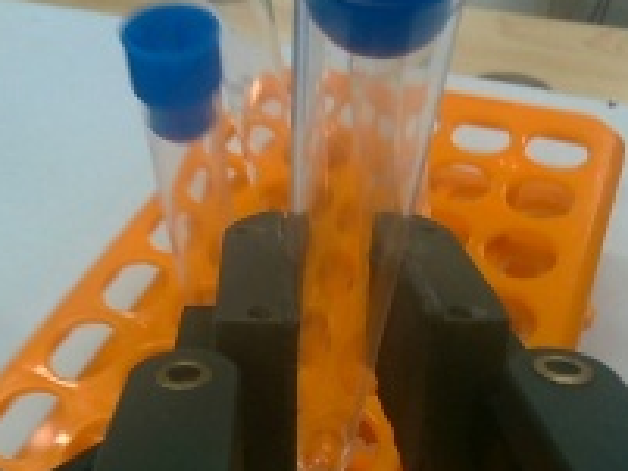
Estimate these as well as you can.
[request] From the camera, how far is the blue-capped tube seen at (x=373, y=138)?
[reply] 6.6cm
[request] Quick one: how much further out is point (x=70, y=198) than point (x=314, y=226)?
[reply] 20.8cm
[request] what depth is point (x=492, y=154) at
[reply] 20.5cm
[request] Hey, which is nearer the camera, point (x=398, y=163) or point (x=582, y=82)?
[reply] point (x=398, y=163)
